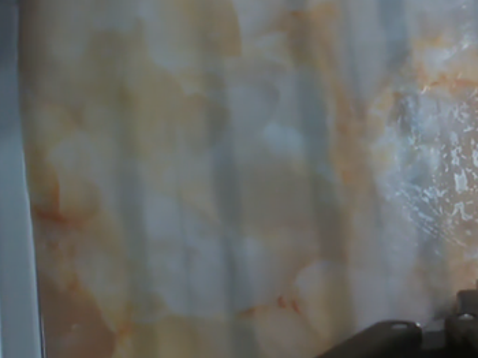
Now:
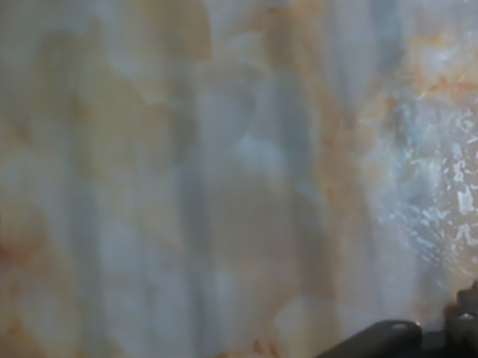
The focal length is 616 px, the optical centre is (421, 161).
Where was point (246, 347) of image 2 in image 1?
[271, 304]
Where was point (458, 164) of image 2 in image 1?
[455, 150]
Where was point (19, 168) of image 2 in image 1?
[75, 148]
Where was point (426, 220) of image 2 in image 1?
[427, 198]
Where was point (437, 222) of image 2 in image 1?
[436, 199]
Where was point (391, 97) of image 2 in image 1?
[397, 91]
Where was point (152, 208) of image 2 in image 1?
[190, 184]
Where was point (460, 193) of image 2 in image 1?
[457, 175]
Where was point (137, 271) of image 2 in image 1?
[177, 238]
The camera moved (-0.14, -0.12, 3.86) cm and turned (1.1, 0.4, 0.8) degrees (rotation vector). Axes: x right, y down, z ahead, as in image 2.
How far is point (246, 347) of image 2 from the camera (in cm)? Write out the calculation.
Same point in image 1: (271, 304)
Lens distortion: small
With the camera's turn undone = (271, 304) rotated by (-1.1, -0.4, -0.8) degrees = (268, 319)
Disparity in y = 319 − 347 = -28 px
Pixels from centre = 319 − 161 = 158 px
Depth = (focal length × move down − pixels from centre × move ahead) ÷ disparity = (616 × (-0.12) − 158 × 3.86) ÷ (-28) = (-73.92 − 609.88) ÷ (-28) = -683.8 ÷ (-28) = 24.4 cm
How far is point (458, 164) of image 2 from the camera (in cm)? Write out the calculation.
Same point in image 1: (455, 150)
Lens distortion: small
With the camera's turn undone = (455, 150) rotated by (-1.1, -0.4, -0.8) degrees = (451, 161)
Disparity in x = 451 − 458 = -7 px, too small to triangulate
Estimated depth ≈ 24.9 cm
